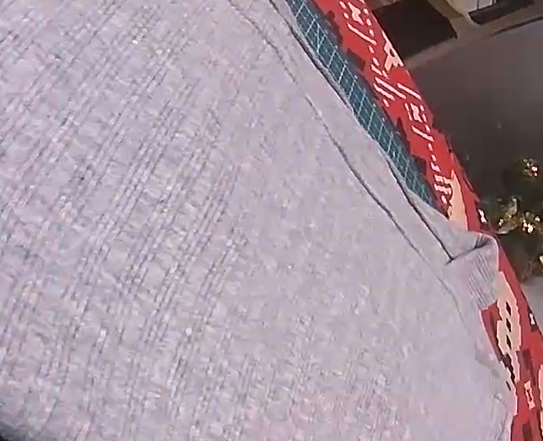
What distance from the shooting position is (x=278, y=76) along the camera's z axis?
0.785 feet

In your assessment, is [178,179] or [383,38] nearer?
[178,179]

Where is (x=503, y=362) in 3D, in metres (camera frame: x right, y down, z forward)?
(0.172, 0.098, 0.432)

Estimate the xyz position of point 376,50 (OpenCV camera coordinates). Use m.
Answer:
(0.066, -0.112, 0.391)

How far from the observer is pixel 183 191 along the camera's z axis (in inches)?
7.04

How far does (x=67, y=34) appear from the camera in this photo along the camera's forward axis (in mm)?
161

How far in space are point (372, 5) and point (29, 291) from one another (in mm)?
1730

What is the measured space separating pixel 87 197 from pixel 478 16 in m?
1.645

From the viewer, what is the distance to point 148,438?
5.52 inches

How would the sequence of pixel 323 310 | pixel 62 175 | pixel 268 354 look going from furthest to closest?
pixel 323 310 → pixel 268 354 → pixel 62 175

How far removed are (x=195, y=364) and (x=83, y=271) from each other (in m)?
0.042

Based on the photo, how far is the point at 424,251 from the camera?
1.008 ft

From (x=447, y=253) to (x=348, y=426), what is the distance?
145 millimetres

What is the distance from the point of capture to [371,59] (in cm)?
37.7

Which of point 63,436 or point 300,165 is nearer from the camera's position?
point 63,436

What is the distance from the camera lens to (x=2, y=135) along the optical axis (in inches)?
5.28

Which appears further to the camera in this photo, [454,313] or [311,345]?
[454,313]

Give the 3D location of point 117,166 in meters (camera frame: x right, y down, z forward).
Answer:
(-0.040, -0.015, 0.161)

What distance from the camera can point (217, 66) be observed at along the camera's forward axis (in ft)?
0.689

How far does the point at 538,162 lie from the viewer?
5.750 feet

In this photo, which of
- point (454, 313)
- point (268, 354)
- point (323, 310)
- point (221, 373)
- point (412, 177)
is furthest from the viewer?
point (412, 177)

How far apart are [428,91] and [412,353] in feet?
5.068

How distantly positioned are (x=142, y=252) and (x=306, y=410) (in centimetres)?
7.9
